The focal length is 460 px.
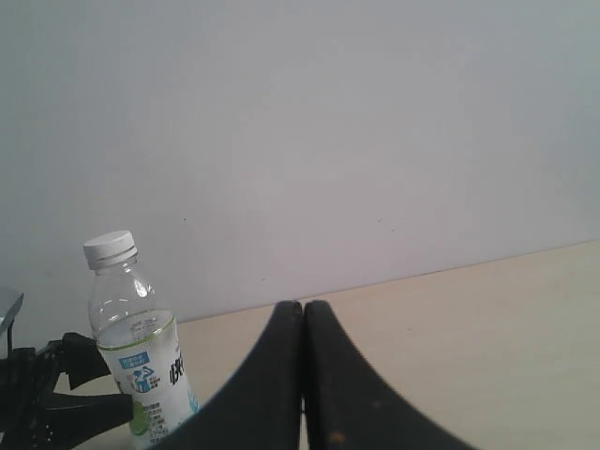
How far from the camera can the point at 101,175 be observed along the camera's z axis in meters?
0.65

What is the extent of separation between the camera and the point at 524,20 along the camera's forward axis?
0.59 metres

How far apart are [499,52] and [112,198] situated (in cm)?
55.9

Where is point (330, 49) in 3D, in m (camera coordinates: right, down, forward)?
(0.040, -0.204, 0.600)

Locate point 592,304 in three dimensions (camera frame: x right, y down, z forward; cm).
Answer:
(34.2, 11.4, 54.4)

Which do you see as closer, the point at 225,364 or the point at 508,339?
the point at 508,339

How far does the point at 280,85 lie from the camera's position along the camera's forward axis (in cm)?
61.3

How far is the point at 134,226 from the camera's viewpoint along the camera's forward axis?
0.67 m

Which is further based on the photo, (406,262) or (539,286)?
(406,262)

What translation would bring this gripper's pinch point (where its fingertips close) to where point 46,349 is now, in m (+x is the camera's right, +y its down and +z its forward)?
(-0.207, 0.082, 0.258)

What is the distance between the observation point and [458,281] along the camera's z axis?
664 millimetres

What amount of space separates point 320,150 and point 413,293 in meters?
0.24

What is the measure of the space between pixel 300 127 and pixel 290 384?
56.8cm

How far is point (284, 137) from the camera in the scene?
2.080ft

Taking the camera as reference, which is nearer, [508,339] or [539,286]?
[508,339]

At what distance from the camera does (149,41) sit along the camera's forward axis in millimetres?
597

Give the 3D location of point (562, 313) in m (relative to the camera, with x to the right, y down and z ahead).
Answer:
(0.303, 0.124, 0.539)

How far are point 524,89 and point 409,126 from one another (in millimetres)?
155

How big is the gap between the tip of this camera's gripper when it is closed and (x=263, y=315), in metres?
0.60

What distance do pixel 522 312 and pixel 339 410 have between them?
1.845 ft

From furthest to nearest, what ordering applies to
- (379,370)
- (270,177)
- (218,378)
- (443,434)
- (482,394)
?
(270,177) → (218,378) → (379,370) → (482,394) → (443,434)

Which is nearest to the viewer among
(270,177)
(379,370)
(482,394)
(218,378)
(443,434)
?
(443,434)

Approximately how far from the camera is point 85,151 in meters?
0.64

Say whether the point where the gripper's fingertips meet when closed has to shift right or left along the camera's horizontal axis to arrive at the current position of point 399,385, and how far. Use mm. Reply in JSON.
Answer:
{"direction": "right", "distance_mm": 103}

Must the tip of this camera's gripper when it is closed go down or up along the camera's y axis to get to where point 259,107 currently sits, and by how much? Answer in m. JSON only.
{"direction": "up", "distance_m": 0.167}

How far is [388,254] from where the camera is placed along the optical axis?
687 millimetres

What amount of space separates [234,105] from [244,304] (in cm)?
29.9
